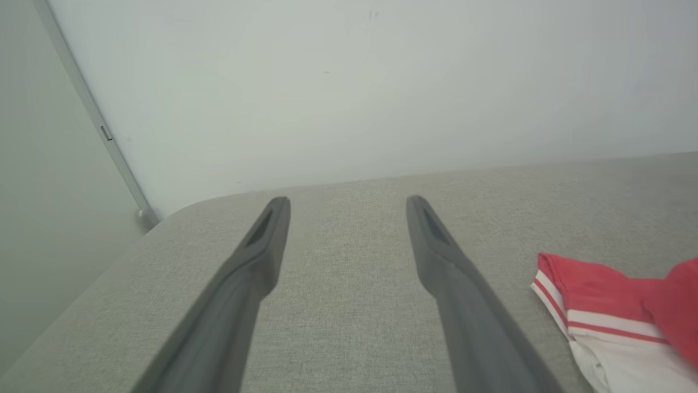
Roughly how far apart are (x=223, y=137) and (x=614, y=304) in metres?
0.737

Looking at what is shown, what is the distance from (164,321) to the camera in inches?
11.42

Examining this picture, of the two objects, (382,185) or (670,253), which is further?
(382,185)

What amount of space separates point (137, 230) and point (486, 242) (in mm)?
871

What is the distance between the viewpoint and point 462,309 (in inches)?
2.56

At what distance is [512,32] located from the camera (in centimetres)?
53.0

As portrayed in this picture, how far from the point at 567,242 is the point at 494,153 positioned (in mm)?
414

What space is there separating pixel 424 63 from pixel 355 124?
190mm

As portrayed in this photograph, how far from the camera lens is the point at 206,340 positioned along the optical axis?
0.212 feet

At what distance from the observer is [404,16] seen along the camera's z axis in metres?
0.538

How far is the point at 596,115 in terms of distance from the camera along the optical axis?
1.926 ft

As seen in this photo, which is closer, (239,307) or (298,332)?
(239,307)

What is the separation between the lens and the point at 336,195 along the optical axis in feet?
1.503

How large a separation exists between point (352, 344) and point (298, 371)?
45 millimetres

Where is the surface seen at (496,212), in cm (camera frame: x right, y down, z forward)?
(17.5, 1.9, 34.5)

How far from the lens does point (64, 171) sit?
2.036 feet

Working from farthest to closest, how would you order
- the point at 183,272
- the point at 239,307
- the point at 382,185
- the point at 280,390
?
1. the point at 382,185
2. the point at 183,272
3. the point at 280,390
4. the point at 239,307

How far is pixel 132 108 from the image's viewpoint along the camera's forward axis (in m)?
0.691

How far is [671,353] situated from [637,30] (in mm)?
628

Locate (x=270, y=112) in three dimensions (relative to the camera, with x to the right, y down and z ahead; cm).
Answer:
(-17.5, -18.8, 66.2)

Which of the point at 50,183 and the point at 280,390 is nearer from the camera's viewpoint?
the point at 280,390

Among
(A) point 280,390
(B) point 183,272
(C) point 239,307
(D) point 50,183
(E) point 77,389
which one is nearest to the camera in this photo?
(C) point 239,307

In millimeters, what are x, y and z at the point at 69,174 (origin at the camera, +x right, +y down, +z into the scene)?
(-601, -48, 632)
